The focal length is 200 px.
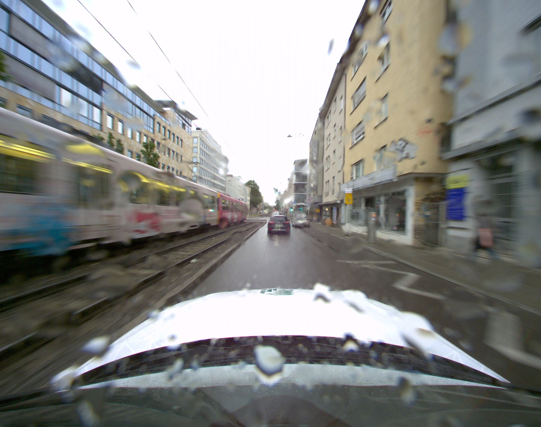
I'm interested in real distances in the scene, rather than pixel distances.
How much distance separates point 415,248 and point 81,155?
1200 centimetres

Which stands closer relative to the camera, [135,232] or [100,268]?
[100,268]

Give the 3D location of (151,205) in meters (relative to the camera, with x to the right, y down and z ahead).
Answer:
(-5.19, -0.27, 8.56)

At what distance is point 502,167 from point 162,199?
12577mm

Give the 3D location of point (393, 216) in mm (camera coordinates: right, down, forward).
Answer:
(7440, 240, 12640)

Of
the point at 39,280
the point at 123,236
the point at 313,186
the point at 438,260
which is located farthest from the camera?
the point at 313,186

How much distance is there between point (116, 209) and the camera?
6.69 metres

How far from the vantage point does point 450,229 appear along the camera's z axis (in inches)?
281

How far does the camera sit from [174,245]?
9744 mm

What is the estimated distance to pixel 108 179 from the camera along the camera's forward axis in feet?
20.7

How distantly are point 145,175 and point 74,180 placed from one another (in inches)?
116

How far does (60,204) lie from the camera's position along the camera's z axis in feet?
16.1

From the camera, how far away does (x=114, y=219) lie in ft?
21.6

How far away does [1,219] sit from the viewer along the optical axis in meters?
3.87

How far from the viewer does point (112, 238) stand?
7.00 m

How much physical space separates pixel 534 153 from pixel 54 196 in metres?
11.7

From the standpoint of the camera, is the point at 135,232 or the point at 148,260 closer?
the point at 148,260

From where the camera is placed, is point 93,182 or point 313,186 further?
point 313,186

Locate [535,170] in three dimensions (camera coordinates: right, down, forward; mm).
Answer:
(6492, -1039, 5029)

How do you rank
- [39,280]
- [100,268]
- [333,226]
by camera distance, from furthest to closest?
1. [333,226]
2. [100,268]
3. [39,280]

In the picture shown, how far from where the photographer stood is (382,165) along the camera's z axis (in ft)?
40.3

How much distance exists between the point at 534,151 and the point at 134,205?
1203 cm

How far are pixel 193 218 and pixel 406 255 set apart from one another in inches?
448
